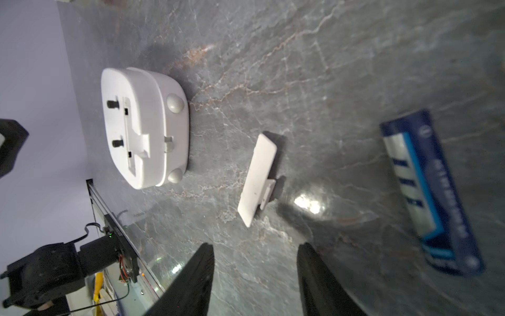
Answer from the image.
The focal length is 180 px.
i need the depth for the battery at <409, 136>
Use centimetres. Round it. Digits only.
5
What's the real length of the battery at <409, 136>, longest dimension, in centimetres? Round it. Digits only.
5
